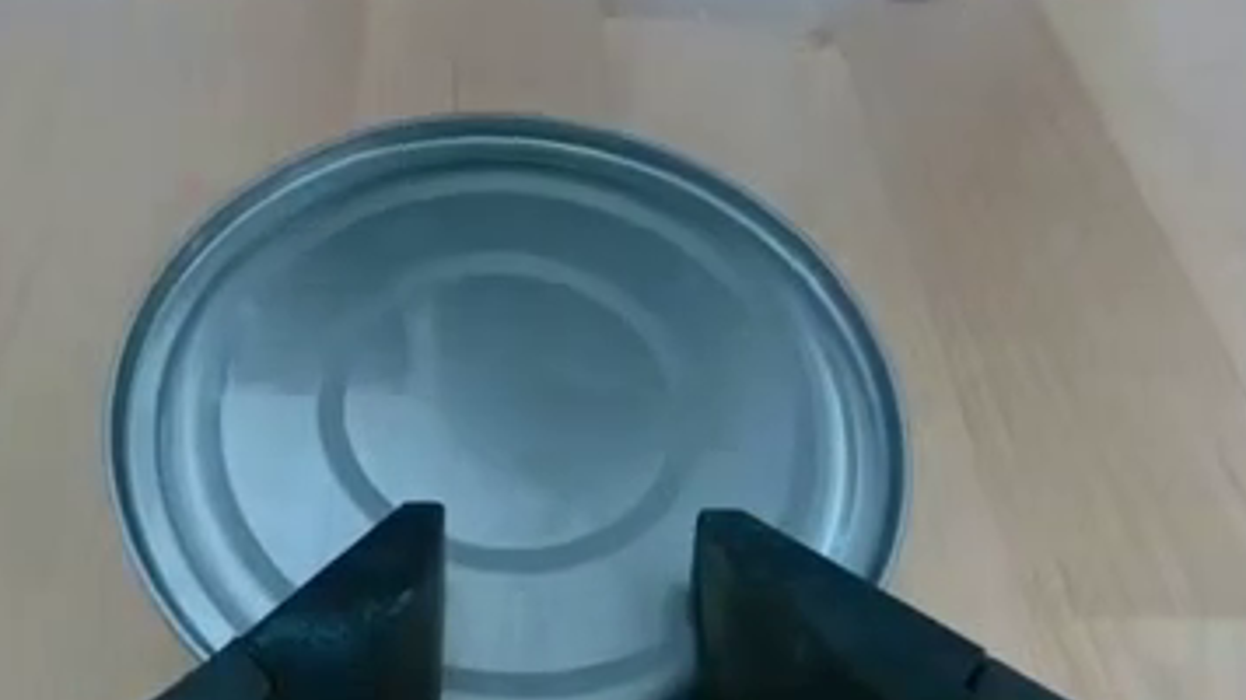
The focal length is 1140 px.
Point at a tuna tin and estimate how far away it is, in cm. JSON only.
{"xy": [495, 320], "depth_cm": 12.4}
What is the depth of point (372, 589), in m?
0.083
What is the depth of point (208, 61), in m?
0.195
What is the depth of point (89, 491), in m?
0.142
